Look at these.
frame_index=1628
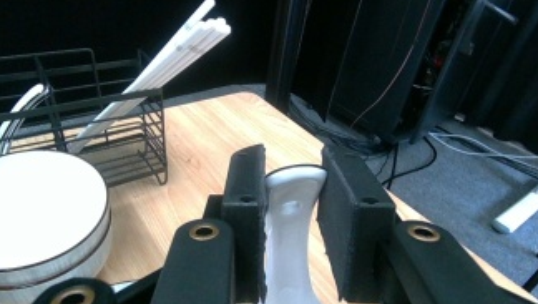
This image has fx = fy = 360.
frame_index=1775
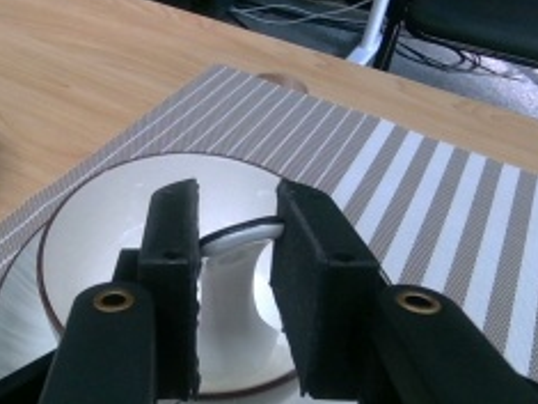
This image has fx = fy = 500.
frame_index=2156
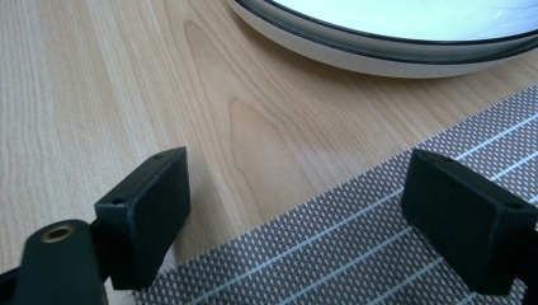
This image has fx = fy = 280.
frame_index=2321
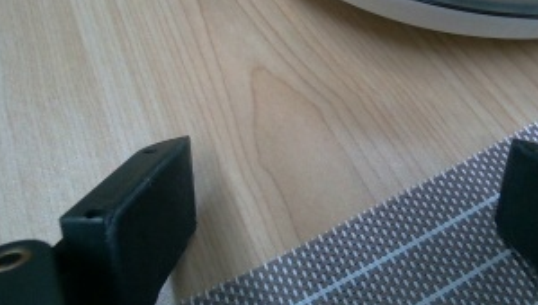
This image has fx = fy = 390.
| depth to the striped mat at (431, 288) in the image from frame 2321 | 0.09 metres |
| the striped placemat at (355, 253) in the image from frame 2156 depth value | 0.09 metres |
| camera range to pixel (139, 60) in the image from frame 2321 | 0.13 metres |
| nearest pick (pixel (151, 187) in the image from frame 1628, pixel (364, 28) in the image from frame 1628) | pixel (151, 187) in the image from frame 1628 |
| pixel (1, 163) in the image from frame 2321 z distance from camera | 0.12 metres |
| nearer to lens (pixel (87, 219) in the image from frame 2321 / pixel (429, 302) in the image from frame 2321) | pixel (87, 219) in the image from frame 2321 |
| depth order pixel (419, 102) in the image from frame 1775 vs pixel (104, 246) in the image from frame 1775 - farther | pixel (419, 102) in the image from frame 1775 |
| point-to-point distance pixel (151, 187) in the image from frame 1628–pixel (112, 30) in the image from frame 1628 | 0.98 metres |
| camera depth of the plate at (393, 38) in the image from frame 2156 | 0.09 metres |
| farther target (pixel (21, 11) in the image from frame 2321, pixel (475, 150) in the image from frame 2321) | pixel (21, 11) in the image from frame 2321 |
